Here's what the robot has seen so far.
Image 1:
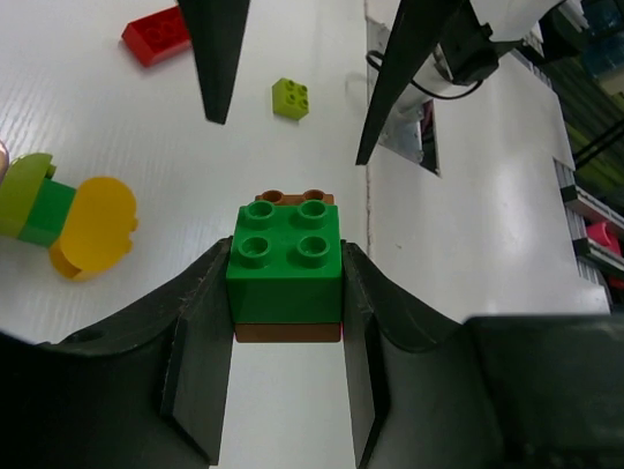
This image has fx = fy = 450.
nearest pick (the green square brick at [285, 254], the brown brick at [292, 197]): the green square brick
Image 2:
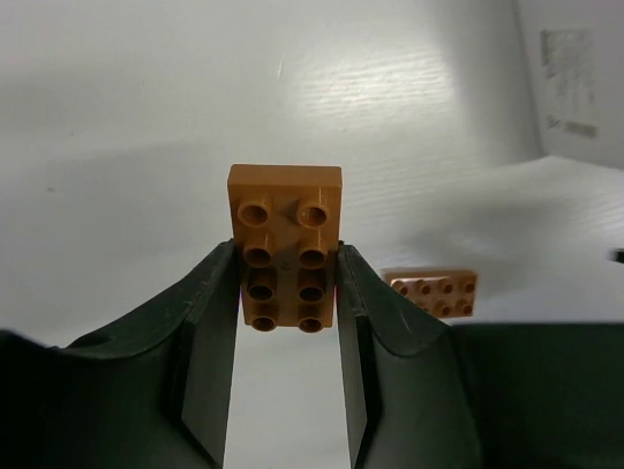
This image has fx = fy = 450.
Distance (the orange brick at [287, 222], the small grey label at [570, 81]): 0.22 m
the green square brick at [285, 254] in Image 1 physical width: 0.03 m
